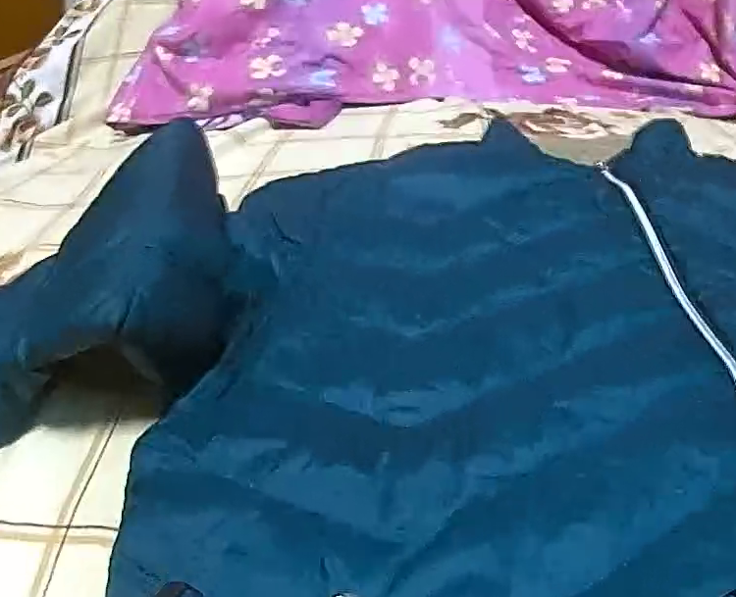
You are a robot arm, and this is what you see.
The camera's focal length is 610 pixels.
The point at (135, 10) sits 86.2cm from the camera.
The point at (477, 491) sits 20.7cm from the camera.
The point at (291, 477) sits 22.0cm from the camera.
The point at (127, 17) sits 86.2cm from the camera.
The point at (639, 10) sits 88.7cm from the camera.
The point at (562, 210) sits 39.1cm from the camera.
